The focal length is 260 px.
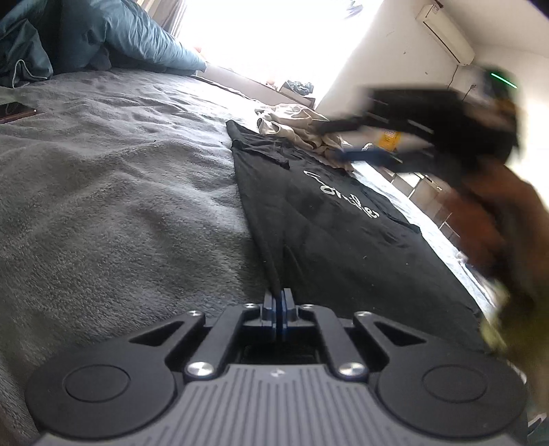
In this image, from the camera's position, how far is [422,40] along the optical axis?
1736mm

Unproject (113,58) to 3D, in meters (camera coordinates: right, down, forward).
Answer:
(-0.541, -0.584, 0.564)

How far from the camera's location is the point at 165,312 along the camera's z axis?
4.93 inches

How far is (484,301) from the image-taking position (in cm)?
44.5

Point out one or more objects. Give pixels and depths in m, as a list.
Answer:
- black T-shirt [343,240]: 0.306 m
- grey blanket [120,206]: 0.168 m

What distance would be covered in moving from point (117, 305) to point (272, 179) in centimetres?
28.5

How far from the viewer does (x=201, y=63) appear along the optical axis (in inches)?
46.96

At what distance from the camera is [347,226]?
1.154 ft

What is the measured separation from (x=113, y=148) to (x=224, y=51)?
2611 mm

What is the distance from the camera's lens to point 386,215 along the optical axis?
541 millimetres

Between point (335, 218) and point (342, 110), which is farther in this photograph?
point (342, 110)

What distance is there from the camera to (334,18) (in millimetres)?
1998

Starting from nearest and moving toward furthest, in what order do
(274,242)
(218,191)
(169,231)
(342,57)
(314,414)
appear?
(314,414) < (169,231) < (274,242) < (218,191) < (342,57)

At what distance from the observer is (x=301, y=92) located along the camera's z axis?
2217 mm

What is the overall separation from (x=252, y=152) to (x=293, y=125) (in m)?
0.36

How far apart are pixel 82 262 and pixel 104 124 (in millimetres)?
233

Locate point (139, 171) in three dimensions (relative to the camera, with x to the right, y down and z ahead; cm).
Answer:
(-13.1, -6.0, 21.5)

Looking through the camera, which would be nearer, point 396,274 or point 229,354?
point 229,354
